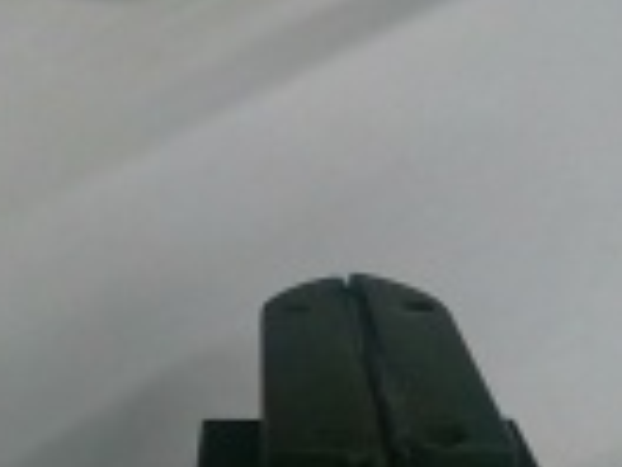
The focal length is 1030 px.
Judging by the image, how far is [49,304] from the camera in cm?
14.0

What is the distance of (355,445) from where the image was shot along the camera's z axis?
73 mm

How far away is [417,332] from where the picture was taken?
0.090 metres

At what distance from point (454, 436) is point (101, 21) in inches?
4.62

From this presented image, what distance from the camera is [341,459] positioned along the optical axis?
0.072 metres

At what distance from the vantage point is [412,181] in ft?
0.526

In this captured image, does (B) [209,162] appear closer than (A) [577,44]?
Yes

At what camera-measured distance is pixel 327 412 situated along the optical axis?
77mm

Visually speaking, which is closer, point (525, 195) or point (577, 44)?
point (525, 195)

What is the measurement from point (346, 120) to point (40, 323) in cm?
5.9

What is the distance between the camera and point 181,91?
16.5cm

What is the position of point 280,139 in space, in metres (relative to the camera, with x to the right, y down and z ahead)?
(-0.005, -0.015, 0.161)

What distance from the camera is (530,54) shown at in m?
0.179

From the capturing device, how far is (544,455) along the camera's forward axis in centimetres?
13.5

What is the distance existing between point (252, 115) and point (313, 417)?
9.4 cm

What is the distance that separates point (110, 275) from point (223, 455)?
0.214 feet

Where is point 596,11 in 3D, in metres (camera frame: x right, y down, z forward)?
(0.050, -0.039, 0.187)

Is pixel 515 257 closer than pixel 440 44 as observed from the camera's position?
Yes

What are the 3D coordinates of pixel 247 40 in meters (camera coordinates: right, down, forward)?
(-0.011, -0.032, 0.173)

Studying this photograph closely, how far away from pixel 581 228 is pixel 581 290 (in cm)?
1.1

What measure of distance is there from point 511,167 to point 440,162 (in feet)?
0.037
